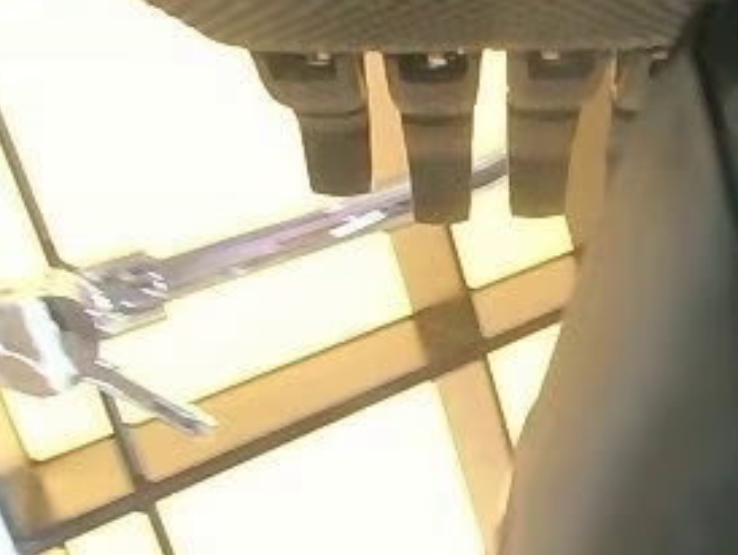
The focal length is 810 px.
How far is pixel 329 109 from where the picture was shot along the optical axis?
0.14 m

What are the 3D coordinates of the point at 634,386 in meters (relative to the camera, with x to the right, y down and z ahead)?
(0.019, 0.008, 0.058)

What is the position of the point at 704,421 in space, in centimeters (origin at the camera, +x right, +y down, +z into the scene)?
(2.3, 1.0, 5.4)

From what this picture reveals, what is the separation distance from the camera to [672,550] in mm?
60

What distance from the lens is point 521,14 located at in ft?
0.24

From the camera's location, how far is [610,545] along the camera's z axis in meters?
0.06

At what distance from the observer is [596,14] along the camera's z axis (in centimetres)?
7.1

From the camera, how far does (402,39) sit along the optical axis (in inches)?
3.24

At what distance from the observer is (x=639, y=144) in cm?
5.7

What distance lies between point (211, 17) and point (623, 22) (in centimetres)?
3.9

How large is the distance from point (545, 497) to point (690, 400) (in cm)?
1.9

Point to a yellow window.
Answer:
(259, 480)

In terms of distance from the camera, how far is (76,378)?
361mm
